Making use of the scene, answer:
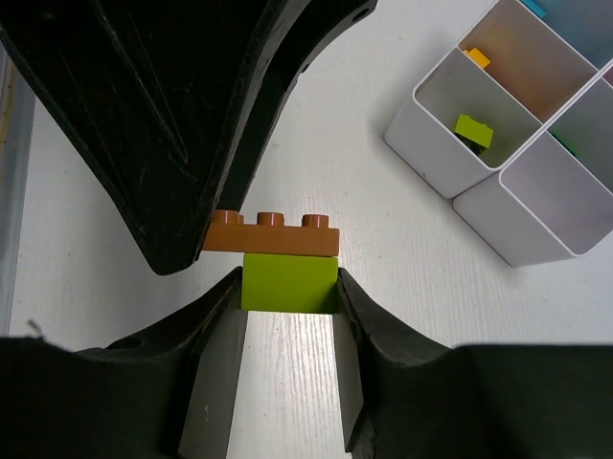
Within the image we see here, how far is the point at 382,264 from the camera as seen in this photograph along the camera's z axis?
0.336 meters

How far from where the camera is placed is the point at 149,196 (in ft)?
0.357

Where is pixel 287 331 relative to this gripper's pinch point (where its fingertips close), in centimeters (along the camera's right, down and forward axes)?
(-0.9, 6.2, 15.8)

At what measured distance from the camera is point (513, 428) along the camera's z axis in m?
0.031

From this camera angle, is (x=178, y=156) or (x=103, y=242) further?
(x=103, y=242)

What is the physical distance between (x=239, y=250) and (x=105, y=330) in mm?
216

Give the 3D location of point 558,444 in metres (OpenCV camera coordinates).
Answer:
(0.020, 0.017, 0.029)

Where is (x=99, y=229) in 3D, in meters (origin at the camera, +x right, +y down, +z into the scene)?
(-0.167, -0.004, 0.300)

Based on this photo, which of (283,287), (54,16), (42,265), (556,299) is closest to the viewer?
(54,16)

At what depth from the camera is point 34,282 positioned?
282mm

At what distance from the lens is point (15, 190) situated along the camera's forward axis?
0.296 m

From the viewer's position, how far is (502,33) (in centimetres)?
31.0

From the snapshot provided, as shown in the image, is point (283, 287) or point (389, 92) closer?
point (283, 287)

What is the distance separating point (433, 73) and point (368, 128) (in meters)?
0.080

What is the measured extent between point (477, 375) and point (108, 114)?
0.344 feet

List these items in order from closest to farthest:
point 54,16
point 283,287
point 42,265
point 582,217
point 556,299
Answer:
point 54,16 → point 283,287 → point 42,265 → point 582,217 → point 556,299

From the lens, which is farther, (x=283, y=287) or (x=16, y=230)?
(x=16, y=230)

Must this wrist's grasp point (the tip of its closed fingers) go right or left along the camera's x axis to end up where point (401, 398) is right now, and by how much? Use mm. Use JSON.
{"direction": "right", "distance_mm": 20}

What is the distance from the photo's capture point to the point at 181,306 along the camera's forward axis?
11.70 inches

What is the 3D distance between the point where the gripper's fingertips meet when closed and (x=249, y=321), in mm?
168

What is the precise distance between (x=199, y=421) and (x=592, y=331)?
1.352 ft

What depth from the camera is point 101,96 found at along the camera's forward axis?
0.321 ft

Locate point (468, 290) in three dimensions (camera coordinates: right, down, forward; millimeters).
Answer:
(150, 51, 345)

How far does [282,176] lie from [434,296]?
6.90 inches

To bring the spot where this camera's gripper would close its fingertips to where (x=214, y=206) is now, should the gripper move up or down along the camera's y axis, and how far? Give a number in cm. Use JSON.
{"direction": "up", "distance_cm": 2.6}

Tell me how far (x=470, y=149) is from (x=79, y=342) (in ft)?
1.102

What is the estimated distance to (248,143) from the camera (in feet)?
0.488
